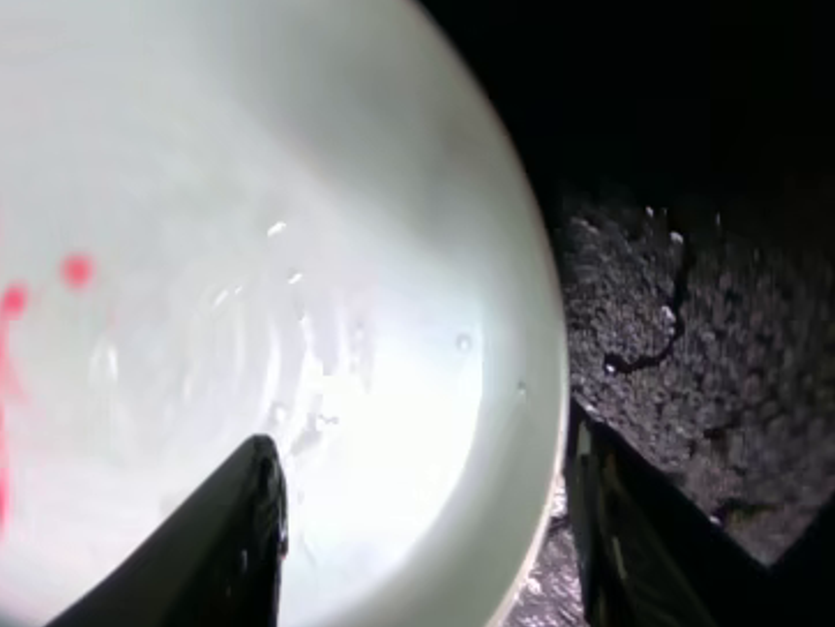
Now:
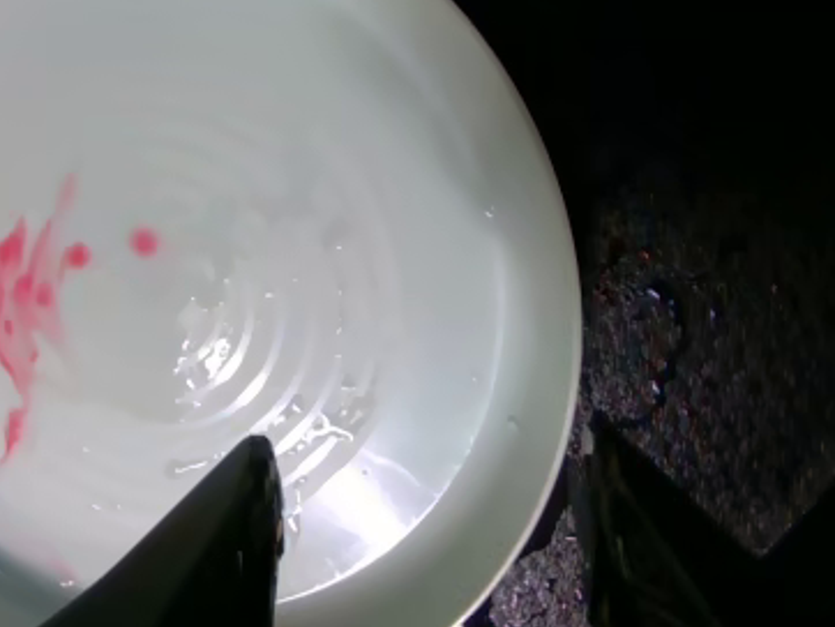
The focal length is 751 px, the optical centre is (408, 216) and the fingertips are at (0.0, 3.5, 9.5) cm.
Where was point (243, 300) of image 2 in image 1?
[194, 312]
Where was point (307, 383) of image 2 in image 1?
[284, 386]
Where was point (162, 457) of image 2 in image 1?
[155, 493]
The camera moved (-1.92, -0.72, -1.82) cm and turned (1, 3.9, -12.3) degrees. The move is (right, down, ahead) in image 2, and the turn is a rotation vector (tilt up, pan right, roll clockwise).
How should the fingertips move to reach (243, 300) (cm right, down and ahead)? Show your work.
Match in image 1: (194, 312)
Lens distortion: small
Corrected for the turn = (194, 312) rotated by (-1, -3.9, 12.3) degrees = (120, 273)
Parallax in x = 120 - 243 = -123 px
Pixels from centre = 120 - 408 = -288 px
Depth = (focal length × move right - pixels from centre × move ahead) / parallax = (751 × (-1.92) - (-288) × (-1.82)) / (-123) = (-1441.92 - 524.16) / (-123) = -1966.08 / (-123) = 16.0 cm
Right of the camera = (x - centre x) × depth / focal length = (243 - 408) × 16.0 / 751 = -3.5 cm
Down from the camera = (y - centre y) × depth / focal length = (300 - 216) × 16.0 / 751 = 1.8 cm
Offset = (right, down, depth) - fingertips = (-3.5, 1.8, 16.0) - (0.0, 3.5, 9.5) = (-3.5, -1.7, 6.5) cm
Between the fingers? no
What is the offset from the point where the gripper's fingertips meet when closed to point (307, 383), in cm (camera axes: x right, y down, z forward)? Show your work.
Match in image 1: (284, 386)
Lens distortion: small
Corrected for the turn = (284, 386) rotated by (-1, -3.9, 12.3) degrees = (195, 366)
Parallax in x = 195 - 307 = -112 px
Pixels from centre = 195 - 408 = -213 px
Depth = (focal length × move right - pixels from centre × move ahead) / parallax = (751 × (-1.92) - (-213) × (-1.82)) / (-112) = (-1441.92 - 387.66) / (-112) = -1829.58 / (-112) = 16.3 cm
Right of the camera = (x - centre x) × depth / focal length = (307 - 408) × 16.3 / 751 = -2.2 cm
Down from the camera = (y - centre y) × depth / focal length = (383 - 216) × 16.3 / 751 = 3.6 cm
Offset = (right, down, depth) - fingertips = (-2.2, 3.6, 16.3) - (0.0, 3.5, 9.5) = (-2.2, 0.1, 6.8) cm
Between the fingers? no
